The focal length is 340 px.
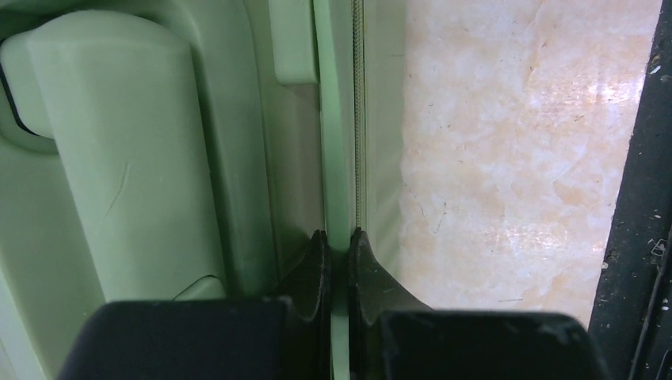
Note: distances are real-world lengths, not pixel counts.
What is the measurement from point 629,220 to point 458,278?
13.6cm

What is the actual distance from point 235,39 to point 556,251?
0.280 meters

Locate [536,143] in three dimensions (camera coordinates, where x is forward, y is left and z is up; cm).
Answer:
(25.3, -14.5, 3.4)

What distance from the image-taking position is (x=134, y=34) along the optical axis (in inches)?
3.28

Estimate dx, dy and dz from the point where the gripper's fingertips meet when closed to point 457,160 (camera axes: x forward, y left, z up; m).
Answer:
(0.131, -0.095, 0.044)

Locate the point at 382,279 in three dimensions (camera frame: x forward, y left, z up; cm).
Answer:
(9.4, -1.1, -2.4)

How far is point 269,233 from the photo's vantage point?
12.0 cm

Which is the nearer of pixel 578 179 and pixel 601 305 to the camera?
pixel 601 305

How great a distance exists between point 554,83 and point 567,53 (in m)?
0.020

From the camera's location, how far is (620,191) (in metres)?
0.241

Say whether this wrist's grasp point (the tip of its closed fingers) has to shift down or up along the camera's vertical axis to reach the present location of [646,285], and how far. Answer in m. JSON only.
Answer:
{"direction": "down", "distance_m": 0.052}

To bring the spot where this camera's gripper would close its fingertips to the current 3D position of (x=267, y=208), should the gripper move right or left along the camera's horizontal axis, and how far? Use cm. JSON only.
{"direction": "left", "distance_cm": 2.6}

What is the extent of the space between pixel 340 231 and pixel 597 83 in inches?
8.53

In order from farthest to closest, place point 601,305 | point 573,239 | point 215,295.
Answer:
point 573,239
point 215,295
point 601,305

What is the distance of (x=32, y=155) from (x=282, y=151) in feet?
0.234

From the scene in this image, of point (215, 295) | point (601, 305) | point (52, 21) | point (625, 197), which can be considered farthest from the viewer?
point (625, 197)

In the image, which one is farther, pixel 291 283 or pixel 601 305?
pixel 291 283

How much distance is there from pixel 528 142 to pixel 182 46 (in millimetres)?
245

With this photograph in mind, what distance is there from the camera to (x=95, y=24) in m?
0.080

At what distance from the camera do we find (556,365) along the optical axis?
3.0 centimetres

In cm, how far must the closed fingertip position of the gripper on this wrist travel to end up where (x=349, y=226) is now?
2.4

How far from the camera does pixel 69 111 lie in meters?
0.082

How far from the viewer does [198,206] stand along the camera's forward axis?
0.098 metres

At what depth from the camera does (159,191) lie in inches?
3.63

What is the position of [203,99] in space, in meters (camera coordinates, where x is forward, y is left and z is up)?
(0.099, 0.040, 0.026)

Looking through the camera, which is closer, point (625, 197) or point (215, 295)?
point (215, 295)

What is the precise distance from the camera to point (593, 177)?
24.4cm
